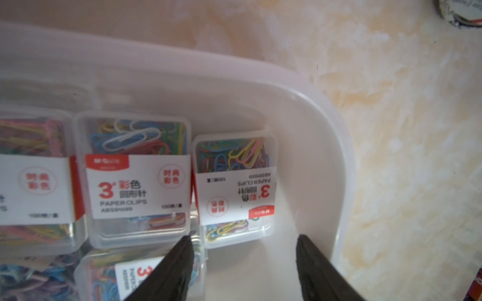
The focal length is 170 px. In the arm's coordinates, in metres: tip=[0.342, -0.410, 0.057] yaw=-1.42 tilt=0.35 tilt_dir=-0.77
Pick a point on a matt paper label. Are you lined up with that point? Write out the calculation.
Matt paper label: pixel (235, 193)
Going straight down, the gripper lands at: (235, 222)
Error right in the picture ≈ -0.002 m
Error up in the picture ≈ 0.023 m
Picture right, in the arm's axes = (cos(yaw), sin(yaw)) = (cos(-1.42), sin(-1.42)) = (0.150, -0.989)
Picture up, in the arm's axes = (-sin(yaw), cos(yaw)) = (0.989, 0.150)
Move = error right × picture right + error up × picture up = -0.002 × (0.150, -0.989) + 0.023 × (0.989, 0.150) = (0.022, 0.005) m
Goal = tip + move = (0.342, -0.410) + (0.022, 0.005) = (0.364, -0.405) m
Length of the move = √(0.022² + 0.005²) = 0.023 m
Lined up (within 0.02 m)? 0.023 ≥ 0.02, so no
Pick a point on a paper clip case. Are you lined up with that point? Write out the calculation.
Paper clip case: pixel (46, 146)
Going straight down, the gripper lands at: (235, 222)
Error right in the picture ≈ -0.087 m
Error up in the picture ≈ 0.055 m
Picture right, in the arm's axes = (cos(yaw), sin(yaw)) = (cos(-1.42), sin(-1.42)) = (0.150, -0.989)
Picture up, in the arm's axes = (-sin(yaw), cos(yaw)) = (0.989, 0.150)
Move = error right × picture right + error up × picture up = -0.087 × (0.150, -0.989) + 0.055 × (0.989, 0.150) = (0.041, 0.094) m
Goal = tip + move = (0.342, -0.410) + (0.041, 0.094) = (0.383, -0.316) m
Length of the move = √(0.041² + 0.094²) = 0.103 m
Lined up (within 0.02 m)? 0.103 ≥ 0.02, so no
